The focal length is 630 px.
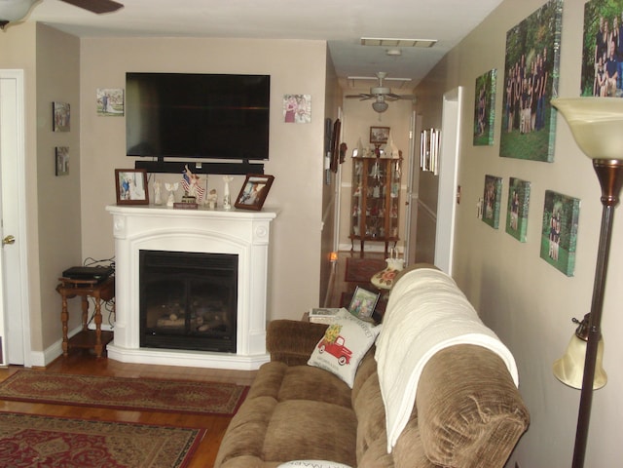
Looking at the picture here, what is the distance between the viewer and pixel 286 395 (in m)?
3.01

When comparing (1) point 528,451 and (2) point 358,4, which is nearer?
(1) point 528,451

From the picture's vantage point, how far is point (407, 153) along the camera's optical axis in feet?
31.4

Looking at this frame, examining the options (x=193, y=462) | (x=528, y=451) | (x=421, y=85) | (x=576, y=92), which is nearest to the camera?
(x=576, y=92)

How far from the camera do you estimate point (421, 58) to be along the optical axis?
5832 mm

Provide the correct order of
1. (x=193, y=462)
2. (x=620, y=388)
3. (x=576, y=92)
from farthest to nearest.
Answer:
(x=193, y=462), (x=576, y=92), (x=620, y=388)

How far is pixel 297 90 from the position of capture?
485 cm

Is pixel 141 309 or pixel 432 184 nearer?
pixel 141 309

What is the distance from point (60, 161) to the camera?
4.68 meters

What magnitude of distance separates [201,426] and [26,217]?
1.98 meters

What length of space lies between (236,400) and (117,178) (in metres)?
1.89

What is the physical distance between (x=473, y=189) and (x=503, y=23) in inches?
44.5

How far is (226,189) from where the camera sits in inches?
188

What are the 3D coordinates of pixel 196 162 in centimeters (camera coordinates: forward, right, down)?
(496, -92, -57)

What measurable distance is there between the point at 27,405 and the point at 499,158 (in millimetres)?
3231

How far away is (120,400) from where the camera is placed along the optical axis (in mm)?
4055

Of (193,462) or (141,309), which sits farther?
(141,309)

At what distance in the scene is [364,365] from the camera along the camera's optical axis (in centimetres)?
309

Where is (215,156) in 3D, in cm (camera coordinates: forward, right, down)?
(490, -75, -61)

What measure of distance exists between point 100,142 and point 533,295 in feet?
12.0

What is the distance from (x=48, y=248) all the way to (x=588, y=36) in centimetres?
388

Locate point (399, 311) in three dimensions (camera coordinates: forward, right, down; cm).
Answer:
(254, 36, 31)

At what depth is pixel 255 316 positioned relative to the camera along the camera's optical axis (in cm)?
471
